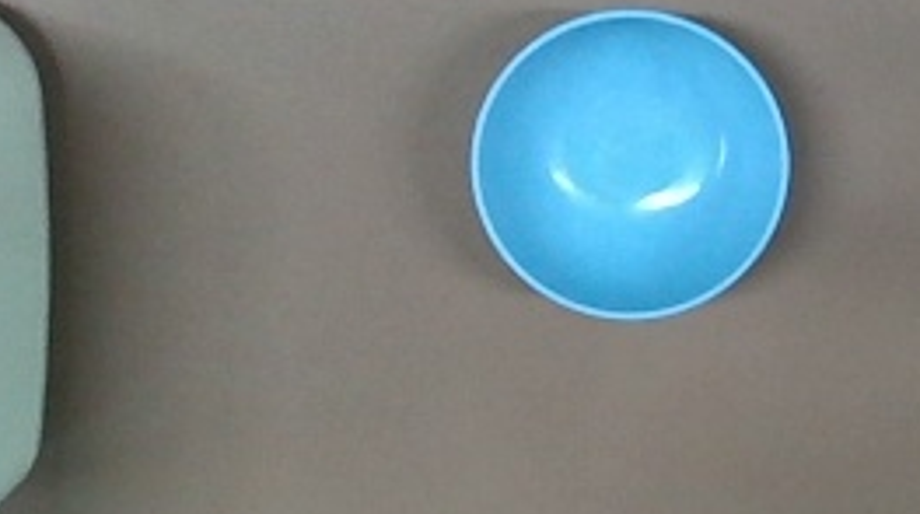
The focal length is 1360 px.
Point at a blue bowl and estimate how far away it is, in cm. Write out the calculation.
Pixel: (631, 141)
Edges: (470, 164), (788, 164)
Span in pixels = 788 - 470 = 318 px
Actual span ≈ 14.0 cm
Depth = focal length × actual span / span in pixels = 1360 × 14.0 / 318 = 59.9 cm
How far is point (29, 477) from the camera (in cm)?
67.6
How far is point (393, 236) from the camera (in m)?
0.645
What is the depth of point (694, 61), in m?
0.601
